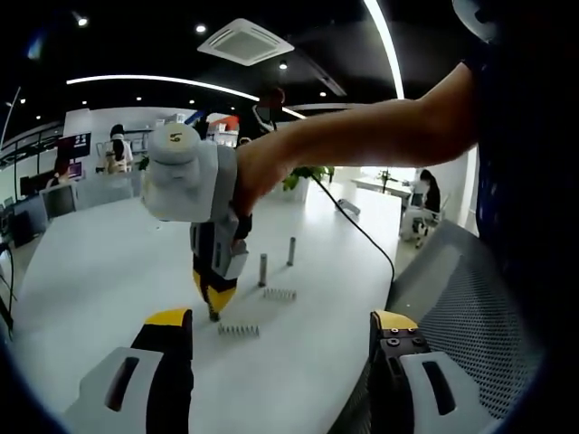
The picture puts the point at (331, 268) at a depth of 38.0 cm.
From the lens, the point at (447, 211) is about 330.4 cm away.
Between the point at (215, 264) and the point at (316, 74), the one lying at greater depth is the point at (316, 74).
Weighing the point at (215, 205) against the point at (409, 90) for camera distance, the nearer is the point at (215, 205).
